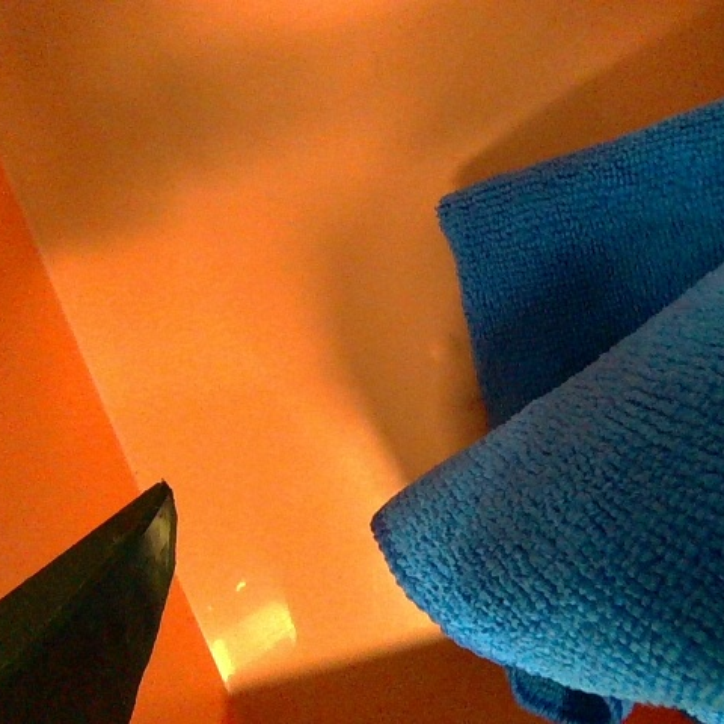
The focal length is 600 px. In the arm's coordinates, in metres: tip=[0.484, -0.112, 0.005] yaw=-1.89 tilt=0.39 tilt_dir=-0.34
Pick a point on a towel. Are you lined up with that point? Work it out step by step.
Towel: pixel (667, 453)
Going straight down, the gripper lands at: (388, 400)
Offset right in the image ≈ 0.036 m
Offset up in the image ≈ 0.012 m (as if seen from straight overhead; perspective puts the point's pixel below the landing spot)
Image right, in the arm's axes = (cos(yaw), sin(yaw)) = (cos(-1.89), sin(-1.89)) = (-0.314, -0.949)
Image up, in the arm's axes = (-sin(yaw), cos(yaw)) = (0.949, -0.314)
Move = offset right × image right + offset up × image up = 0.036 × (-0.314, -0.949) + 0.012 × (0.949, -0.314) = (0.000, -0.038) m
Target = tip + move = (0.484, -0.112) + (0.000, -0.038) = (0.484, -0.150) m
Length of the move = √(0.000² + (-0.038)²) = 0.038 m
Lined up (within 0.02 m)? 0.038 ≥ 0.02, so no
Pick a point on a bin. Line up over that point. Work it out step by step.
Bin: pixel (263, 302)
Going straight down, the gripper lands at: (388, 400)
Offset right in the image ≈ -0.039 m
Offset up in the image ≈ 0.030 m
Image right, in the arm's axes = (cos(yaw), sin(yaw)) = (cos(-1.89), sin(-1.89)) = (-0.314, -0.949)
Image up, in the arm's axes = (-sin(yaw), cos(yaw)) = (0.949, -0.314)
Move = offset right × image right + offset up × image up = -0.039 × (-0.314, -0.949) + 0.030 × (0.949, -0.314) = (0.041, 0.028) m
Target = tip + move = (0.484, -0.112) + (0.041, 0.028) = (0.525, -0.084) m
Length of the move = √(0.041² + 0.028²) = 0.050 m
Lined up already (within 0.02 m)? 0.050 ≥ 0.02, so no
